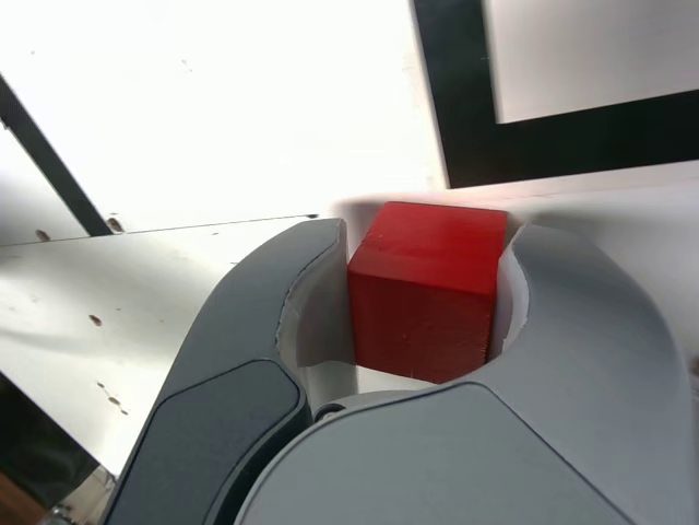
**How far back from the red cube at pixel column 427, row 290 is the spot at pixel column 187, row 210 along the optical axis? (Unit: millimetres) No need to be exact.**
75

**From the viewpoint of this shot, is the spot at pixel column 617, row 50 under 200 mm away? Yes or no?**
yes

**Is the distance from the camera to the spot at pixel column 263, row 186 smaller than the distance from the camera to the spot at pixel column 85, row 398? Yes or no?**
yes

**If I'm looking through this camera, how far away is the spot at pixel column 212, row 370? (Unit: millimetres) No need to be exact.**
76

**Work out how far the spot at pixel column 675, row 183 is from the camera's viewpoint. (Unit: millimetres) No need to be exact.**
113

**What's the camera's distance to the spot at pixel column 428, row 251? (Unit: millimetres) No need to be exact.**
121

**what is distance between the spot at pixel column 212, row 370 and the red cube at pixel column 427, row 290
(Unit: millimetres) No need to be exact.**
58

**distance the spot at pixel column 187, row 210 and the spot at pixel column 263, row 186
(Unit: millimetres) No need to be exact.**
45

